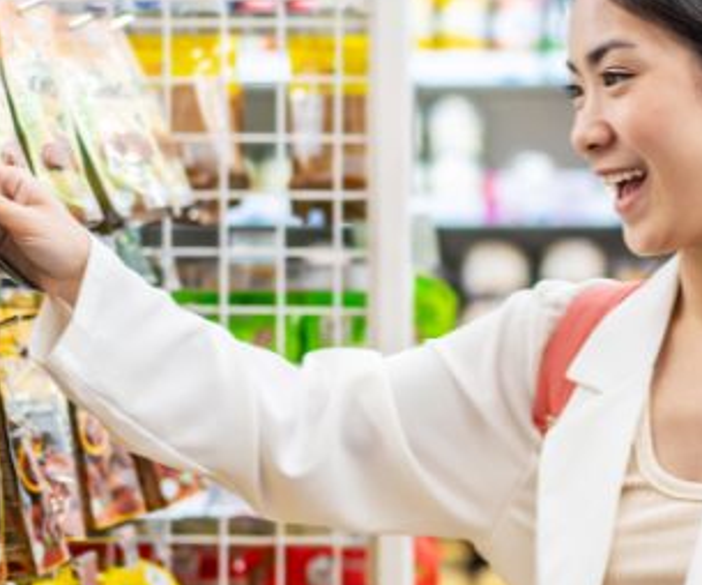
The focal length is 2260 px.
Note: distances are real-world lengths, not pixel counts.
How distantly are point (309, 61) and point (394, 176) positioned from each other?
0.73 ft

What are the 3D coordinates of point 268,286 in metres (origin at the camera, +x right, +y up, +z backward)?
(-0.11, 0.01, -3.14)

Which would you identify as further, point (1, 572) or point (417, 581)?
point (417, 581)

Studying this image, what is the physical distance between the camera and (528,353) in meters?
2.31

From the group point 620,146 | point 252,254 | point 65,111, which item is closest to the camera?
point 620,146

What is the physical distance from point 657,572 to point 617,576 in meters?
0.04

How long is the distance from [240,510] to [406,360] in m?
0.81

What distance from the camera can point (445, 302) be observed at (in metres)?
3.79

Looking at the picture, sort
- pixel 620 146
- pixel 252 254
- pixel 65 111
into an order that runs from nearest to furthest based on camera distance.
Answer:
pixel 620 146 < pixel 65 111 < pixel 252 254

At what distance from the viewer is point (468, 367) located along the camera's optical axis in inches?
90.7

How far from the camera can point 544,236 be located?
5.48 m

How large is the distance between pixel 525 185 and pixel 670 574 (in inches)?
123

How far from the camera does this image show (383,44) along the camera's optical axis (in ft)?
10.0

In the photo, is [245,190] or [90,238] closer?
[90,238]

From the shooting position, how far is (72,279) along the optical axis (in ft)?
7.03

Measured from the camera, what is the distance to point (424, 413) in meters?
2.30

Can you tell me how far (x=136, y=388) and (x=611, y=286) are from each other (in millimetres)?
509

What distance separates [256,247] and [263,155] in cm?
156

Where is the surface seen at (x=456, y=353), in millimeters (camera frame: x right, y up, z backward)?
(108, -62, -2312)

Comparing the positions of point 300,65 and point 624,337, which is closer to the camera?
point 624,337

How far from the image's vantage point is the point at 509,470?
2.32 metres

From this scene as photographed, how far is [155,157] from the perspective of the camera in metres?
2.75

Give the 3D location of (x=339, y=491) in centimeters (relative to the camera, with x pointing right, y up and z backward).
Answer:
(-1, -20, -228)
